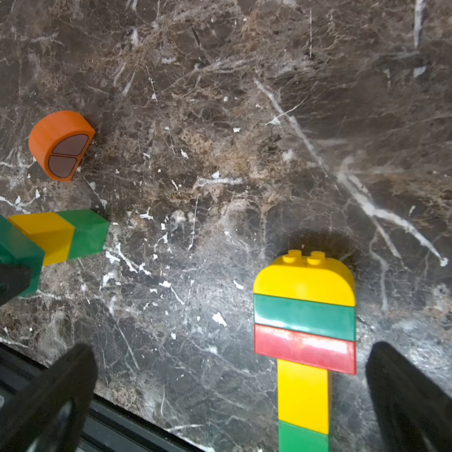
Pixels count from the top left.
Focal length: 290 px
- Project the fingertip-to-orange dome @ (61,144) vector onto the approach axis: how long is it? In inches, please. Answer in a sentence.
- Measured along the approach axis, the fingertips are short of the orange dome @ (61,144) by 7.9 in.
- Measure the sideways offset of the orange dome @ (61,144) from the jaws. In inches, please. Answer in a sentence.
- The lateral shift required before the jaws line up with the orange dome @ (61,144) is 6.5 in to the left.
